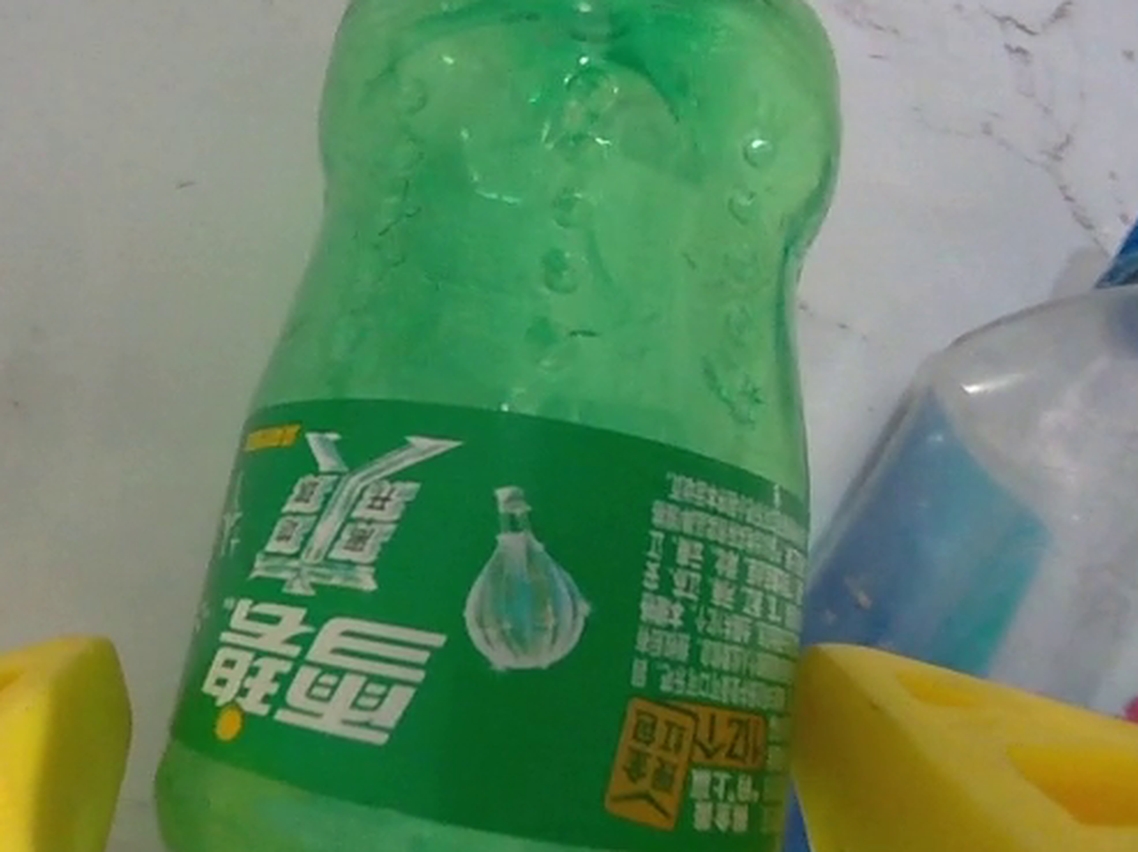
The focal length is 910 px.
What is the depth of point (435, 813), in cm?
6.5
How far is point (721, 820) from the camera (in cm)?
7.1
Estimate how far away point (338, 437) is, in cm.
7.7
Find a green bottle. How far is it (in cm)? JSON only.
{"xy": [481, 733], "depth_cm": 6.6}
